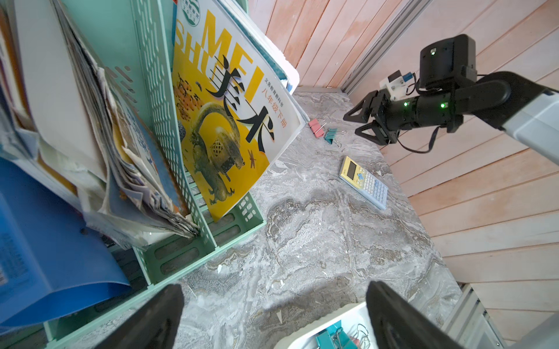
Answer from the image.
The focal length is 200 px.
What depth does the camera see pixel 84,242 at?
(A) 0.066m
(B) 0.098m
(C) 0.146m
C
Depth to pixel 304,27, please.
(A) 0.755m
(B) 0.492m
B
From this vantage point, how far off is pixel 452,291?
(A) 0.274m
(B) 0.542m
B
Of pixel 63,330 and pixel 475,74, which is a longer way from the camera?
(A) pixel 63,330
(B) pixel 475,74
B
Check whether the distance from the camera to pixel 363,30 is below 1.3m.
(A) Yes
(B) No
A
